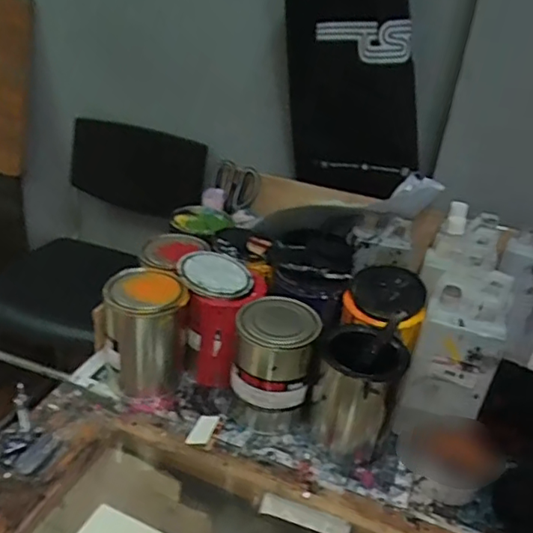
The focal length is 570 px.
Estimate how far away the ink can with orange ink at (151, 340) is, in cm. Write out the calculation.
Edge pixels: (145, 267), (145, 398)
Actual size ≈ 18.3 cm
Apparent size = 398 - 267 = 131 px
Depth = focal length · actual size / apparent size = 570 · 18.3 / 131 = 79.6 cm
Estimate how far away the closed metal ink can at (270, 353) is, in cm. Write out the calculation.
Edge pixels: (275, 296), (275, 410)
Actual size ≈ 14.9 cm
Apparent size = 410 - 296 = 114 px
Depth = focal length · actual size / apparent size = 570 · 14.9 / 114 = 74.5 cm
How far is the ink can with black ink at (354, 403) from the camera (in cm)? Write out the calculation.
Edge pixels: (373, 328), (336, 461)
Actual size ≈ 17.9 cm
Apparent size = √((373 - 336)² + (461 - 328)²) = 138 px
Depth = focal length · actual size / apparent size = 570 · 17.9 / 138 = 73.9 cm
